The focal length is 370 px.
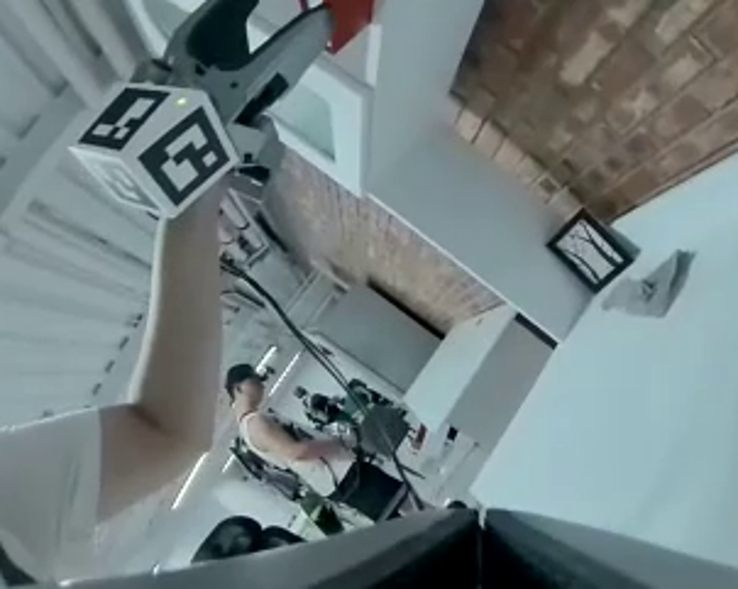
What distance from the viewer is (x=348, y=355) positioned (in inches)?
111.01

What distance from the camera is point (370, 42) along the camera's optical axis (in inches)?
15.70

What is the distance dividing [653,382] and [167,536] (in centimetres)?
603.5

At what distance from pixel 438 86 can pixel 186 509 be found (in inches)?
222.92

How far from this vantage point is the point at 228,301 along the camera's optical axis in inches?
184.52

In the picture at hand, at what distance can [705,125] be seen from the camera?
39.7 cm

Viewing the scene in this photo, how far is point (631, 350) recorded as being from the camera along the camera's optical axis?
445mm

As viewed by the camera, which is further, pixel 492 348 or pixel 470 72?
pixel 492 348

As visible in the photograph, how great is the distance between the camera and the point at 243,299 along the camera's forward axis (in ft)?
15.37

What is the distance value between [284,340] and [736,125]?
500.9 cm

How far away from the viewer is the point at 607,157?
0.60m

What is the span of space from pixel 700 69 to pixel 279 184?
7.524ft

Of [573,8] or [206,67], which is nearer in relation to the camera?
[206,67]

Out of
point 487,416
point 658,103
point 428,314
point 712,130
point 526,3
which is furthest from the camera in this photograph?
point 428,314

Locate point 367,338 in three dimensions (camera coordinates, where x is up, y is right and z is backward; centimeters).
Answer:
(-33.1, -1.5, -285.2)

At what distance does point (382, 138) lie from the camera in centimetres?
60.7

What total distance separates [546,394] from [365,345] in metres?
2.26

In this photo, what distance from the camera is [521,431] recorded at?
611 millimetres

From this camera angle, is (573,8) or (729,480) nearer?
(729,480)

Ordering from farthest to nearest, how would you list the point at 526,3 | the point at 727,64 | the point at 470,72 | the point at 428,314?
the point at 428,314
the point at 470,72
the point at 526,3
the point at 727,64

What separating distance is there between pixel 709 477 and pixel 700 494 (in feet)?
0.06

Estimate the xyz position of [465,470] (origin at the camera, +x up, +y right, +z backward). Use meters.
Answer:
(-1.326, 0.672, -2.522)

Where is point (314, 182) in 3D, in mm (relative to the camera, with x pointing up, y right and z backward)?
(567, -289, -1930)
